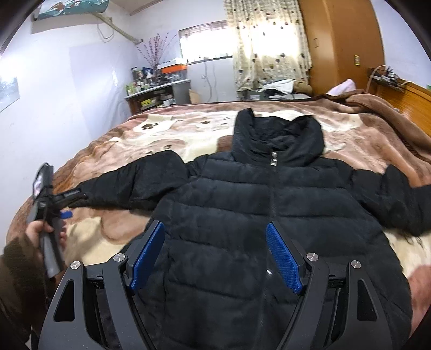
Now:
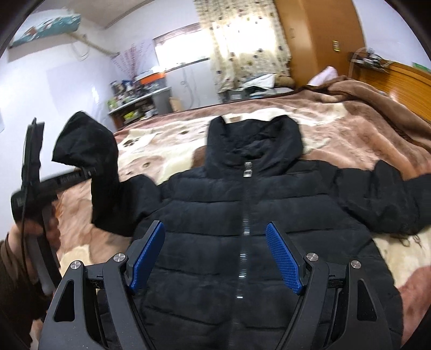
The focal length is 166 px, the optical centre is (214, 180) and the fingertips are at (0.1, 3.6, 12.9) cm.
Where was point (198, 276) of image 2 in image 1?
[227, 249]
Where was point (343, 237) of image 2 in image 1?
[359, 225]
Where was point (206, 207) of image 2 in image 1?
[235, 187]
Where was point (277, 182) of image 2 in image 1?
[300, 172]
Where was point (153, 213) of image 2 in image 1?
[180, 187]
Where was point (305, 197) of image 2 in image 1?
[325, 188]
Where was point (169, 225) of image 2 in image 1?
[196, 200]
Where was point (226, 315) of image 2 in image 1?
[258, 289]
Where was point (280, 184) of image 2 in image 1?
[303, 174]
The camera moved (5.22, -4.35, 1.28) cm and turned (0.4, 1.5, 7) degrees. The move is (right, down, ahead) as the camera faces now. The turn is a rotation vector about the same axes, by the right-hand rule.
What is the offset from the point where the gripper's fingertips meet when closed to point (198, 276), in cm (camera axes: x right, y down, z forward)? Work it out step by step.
Match in image 1: (227, 249)
Lens distortion: too large to triangulate
Estimated depth ≈ 22.5 cm
Right of the camera ≈ -2.5 cm
Down from the camera ≈ 14.8 cm
Offset = (right, down, depth) - fingertips = (-2.5, 14.8, 22.5) - (0.1, 3.6, 12.9) = (-2.6, 11.2, 9.6) cm
Between the fingers? no
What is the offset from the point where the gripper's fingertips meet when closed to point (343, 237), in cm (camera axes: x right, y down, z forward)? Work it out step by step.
Match in image 1: (359, 225)
Lens distortion: too large to triangulate
Estimated depth ≈ 20.1 cm
Right of the camera ≈ 21.5 cm
Down from the camera ≈ 9.5 cm
Offset = (right, down, depth) - fingertips = (21.5, 9.5, 20.1) - (0.1, 3.6, 12.9) = (21.4, 5.9, 7.2) cm
Between the fingers? no
